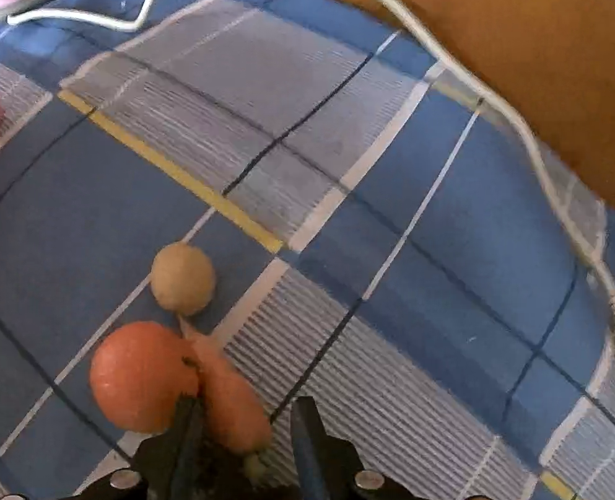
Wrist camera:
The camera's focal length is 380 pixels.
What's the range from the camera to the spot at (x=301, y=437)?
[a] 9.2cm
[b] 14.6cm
[a] 9.2cm
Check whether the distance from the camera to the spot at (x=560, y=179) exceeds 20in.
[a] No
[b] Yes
[a] No
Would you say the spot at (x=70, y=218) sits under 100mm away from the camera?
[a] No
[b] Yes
[a] No
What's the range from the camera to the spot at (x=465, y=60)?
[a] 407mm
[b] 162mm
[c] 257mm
[c] 257mm
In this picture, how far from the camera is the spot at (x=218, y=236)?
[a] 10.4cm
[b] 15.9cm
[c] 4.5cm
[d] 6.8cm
[b] 15.9cm
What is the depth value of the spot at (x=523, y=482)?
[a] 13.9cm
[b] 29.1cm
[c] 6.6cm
[a] 13.9cm
